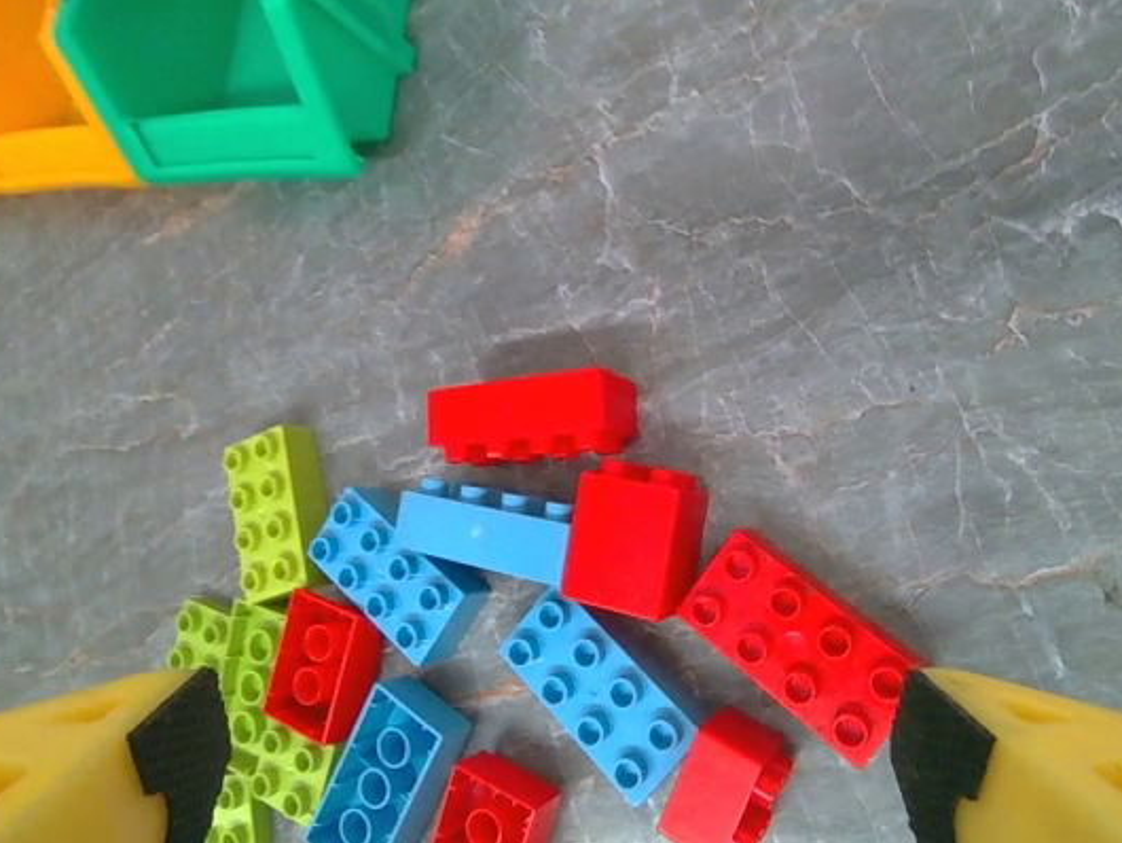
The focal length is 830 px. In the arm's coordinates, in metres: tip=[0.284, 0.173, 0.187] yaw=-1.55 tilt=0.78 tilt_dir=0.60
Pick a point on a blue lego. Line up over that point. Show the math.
Blue lego: at (610, 695)
Spot straight below the gripper: (819, 611)
Offset right in the image ≈ -0.061 m
Offset up in the image ≈ -0.026 m
Image right, in the arm's axes = (cos(yaw), sin(yaw)) = (cos(-1.55), sin(-1.55)) = (0.021, -1.000)
Image up, in the arm's axes = (-sin(yaw), cos(yaw)) = (1.000, 0.021)
Move = offset right × image right + offset up × image up = -0.061 × (0.021, -1.000) + (-0.026) × (1.000, 0.021) = (-0.027, 0.060) m
New position = tip + move = (0.284, 0.173) + (-0.027, 0.060) = (0.257, 0.233) m
Length of the move = √((-0.027)² + 0.060²) = 0.066 m
Lined up before moving (within 0.02 m)? 0.066 ≥ 0.02, so no
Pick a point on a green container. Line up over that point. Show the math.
Green container: at (231, 43)
Spot straight below the gripper: (819, 611)
Offset right in the image ≈ -0.254 m
Offset up in the image ≈ 0.249 m
Image right, in the arm's axes = (cos(yaw), sin(yaw)) = (cos(-1.55), sin(-1.55)) = (0.021, -1.000)
Image up, in the arm's axes = (-sin(yaw), cos(yaw)) = (1.000, 0.021)
Move = offset right × image right + offset up × image up = -0.254 × (0.021, -1.000) + 0.249 × (1.000, 0.021) = (0.244, 0.259) m
New position = tip + move = (0.284, 0.173) + (0.244, 0.259) = (0.528, 0.432) m
Length of the move = √(0.244² + 0.259²) = 0.356 m
Lined up before moving (within 0.02 m)? 0.356 ≥ 0.02, so no
